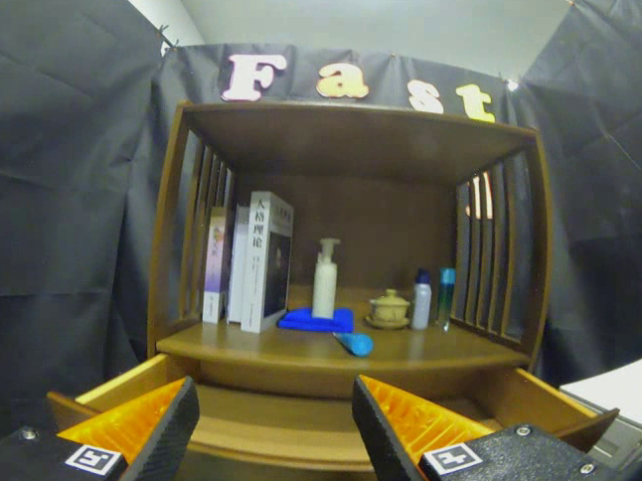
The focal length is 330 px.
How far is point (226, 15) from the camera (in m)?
2.000
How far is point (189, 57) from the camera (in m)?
1.296
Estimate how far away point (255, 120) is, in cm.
45.0
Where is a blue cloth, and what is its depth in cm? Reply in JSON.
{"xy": [298, 319], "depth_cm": 57.8}
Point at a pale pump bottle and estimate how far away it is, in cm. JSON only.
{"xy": [325, 269], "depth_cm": 61.8}
